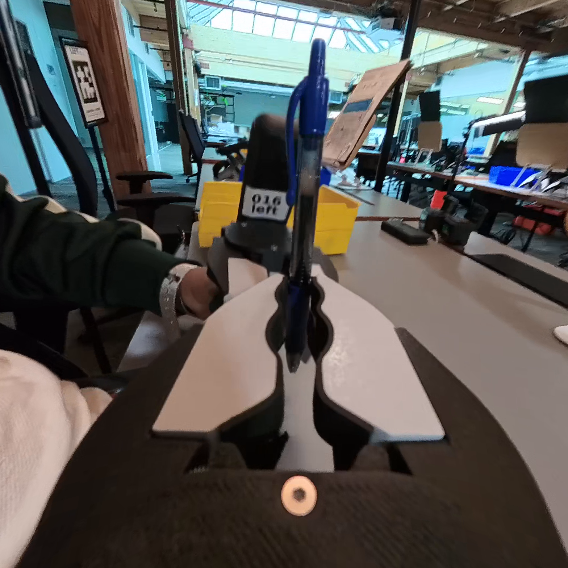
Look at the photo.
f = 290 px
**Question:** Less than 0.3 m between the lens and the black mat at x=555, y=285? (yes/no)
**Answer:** No.

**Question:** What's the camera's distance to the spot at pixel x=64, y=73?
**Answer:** About 5.083 m.

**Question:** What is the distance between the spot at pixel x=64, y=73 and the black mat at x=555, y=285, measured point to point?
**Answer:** About 6.982 m.

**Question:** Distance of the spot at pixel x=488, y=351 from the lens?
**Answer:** About 0.333 m.

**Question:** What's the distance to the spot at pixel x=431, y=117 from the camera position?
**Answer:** About 2.471 m.

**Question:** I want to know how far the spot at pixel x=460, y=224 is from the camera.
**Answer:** About 0.664 m.

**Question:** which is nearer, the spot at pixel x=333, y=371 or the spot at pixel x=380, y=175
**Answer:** The spot at pixel x=333, y=371.

